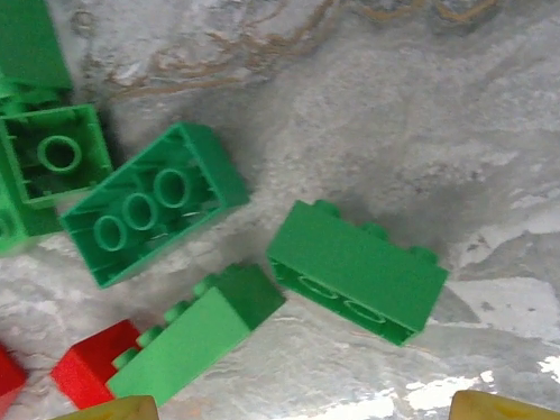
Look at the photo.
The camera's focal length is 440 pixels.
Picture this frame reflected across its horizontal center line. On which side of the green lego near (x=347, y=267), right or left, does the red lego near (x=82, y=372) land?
Left
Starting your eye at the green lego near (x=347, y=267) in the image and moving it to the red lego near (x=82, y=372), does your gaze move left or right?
Left
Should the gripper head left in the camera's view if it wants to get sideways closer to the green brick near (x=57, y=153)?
Yes
